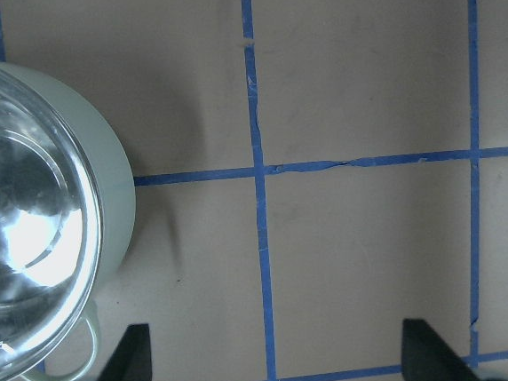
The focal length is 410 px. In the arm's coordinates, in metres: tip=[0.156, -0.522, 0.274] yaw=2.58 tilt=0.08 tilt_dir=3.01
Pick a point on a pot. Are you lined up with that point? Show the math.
Pot: at (46, 199)
Spot straight below the gripper: (236, 221)
Gap right in the picture ≈ -0.177 m
Gap up in the picture ≈ 0.032 m
Picture right, in the arm's axes = (cos(yaw), sin(yaw)) = (cos(2.58), sin(2.58)) = (-0.846, 0.533)
Picture up, in the arm's axes = (-sin(yaw), cos(yaw)) = (-0.533, -0.846)
Move = gap right × picture right + gap up × picture up = -0.177 × (-0.846, 0.533) + 0.032 × (-0.533, -0.846) = (0.133, -0.121) m
Target = tip + move = (0.156, -0.522) + (0.133, -0.121) = (0.289, -0.643) m
Length of the move = √(0.133² + (-0.121)²) = 0.180 m
Lined up (within 0.02 m)? 0.180 ≥ 0.02, so no
